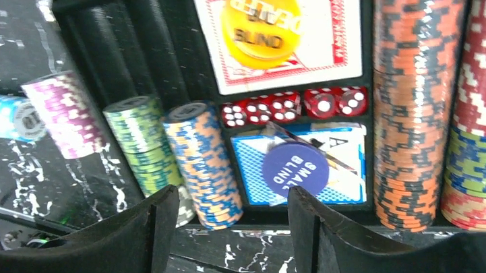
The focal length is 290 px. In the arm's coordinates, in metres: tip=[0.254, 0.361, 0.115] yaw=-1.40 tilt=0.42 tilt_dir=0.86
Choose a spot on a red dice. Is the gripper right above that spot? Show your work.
Red dice: at (286, 106)
Going straight down, the gripper lands at: (260, 131)
Gap right in the image ≈ 0.017 m
Gap up in the image ≈ 0.020 m
Image right, in the arm's axes = (cos(yaw), sin(yaw)) = (cos(-1.40), sin(-1.40)) = (0.170, -0.985)
Image up, in the arm's axes = (-sin(yaw), cos(yaw)) = (0.985, 0.170)
Move = gap right * image right + gap up * image up = 0.017 * (0.170, -0.985) + 0.020 * (0.985, 0.170) = (0.023, -0.013) m
Target = tip + move = (0.254, 0.361) + (0.023, -0.013) = (0.277, 0.348) m
Distance to move = sqrt(0.023^2 + (-0.013)^2) = 0.026 m
Lined up (within 0.02 m)? 0.026 >= 0.02, so no
